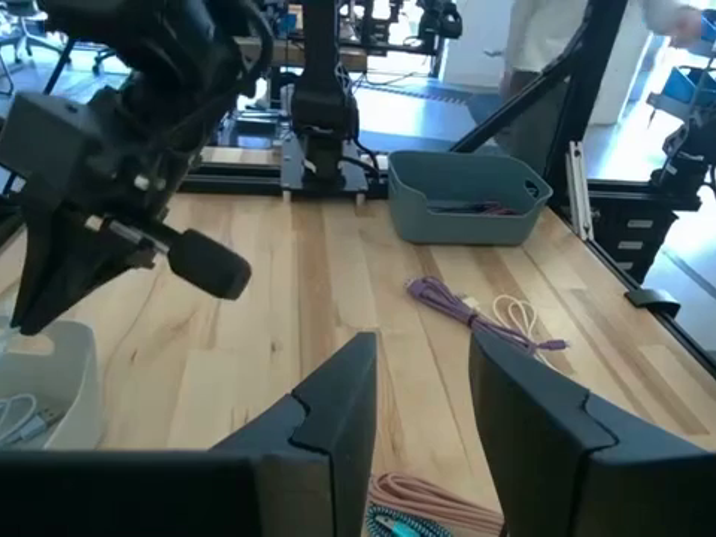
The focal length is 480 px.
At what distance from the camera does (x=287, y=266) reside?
1.848 ft

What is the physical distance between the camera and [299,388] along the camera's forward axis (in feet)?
0.255

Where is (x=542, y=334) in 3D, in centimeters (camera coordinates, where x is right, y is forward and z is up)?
(19.1, 49.0, -6.9)

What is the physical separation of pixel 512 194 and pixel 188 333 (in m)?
0.483

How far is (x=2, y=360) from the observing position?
0.352m

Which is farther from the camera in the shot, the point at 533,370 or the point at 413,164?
the point at 413,164

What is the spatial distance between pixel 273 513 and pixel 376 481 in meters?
0.326

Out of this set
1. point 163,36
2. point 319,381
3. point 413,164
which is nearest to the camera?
point 319,381

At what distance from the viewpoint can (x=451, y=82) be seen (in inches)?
152.50

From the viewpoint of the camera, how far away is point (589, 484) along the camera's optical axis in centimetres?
5.6

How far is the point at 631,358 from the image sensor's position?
0.467 m

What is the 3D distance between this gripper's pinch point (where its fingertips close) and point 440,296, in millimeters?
414

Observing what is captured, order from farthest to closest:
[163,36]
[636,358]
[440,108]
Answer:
[440,108]
[636,358]
[163,36]

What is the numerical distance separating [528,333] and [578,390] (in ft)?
1.448

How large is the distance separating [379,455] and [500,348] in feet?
0.950

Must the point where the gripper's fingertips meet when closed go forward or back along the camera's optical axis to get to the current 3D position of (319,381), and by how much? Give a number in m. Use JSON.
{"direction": "back", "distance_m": 0.029}

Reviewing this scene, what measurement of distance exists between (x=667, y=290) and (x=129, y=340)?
2.385 m

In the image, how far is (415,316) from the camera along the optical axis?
19.70 inches

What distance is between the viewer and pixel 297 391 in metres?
0.076

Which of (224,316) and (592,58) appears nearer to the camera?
(224,316)

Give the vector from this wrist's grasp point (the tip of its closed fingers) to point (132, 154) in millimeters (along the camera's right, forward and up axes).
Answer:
(-138, 160, 82)

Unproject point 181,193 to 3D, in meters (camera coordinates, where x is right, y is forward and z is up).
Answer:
(-0.252, 0.705, 0.108)

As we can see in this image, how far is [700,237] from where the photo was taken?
2.675m

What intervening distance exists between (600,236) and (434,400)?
0.546 meters

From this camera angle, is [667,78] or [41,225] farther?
[667,78]

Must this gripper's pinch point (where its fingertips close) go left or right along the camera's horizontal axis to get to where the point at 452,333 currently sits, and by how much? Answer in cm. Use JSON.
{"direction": "right", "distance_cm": 8.0}

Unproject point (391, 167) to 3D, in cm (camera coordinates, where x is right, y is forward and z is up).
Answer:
(4.5, 64.1, 13.3)
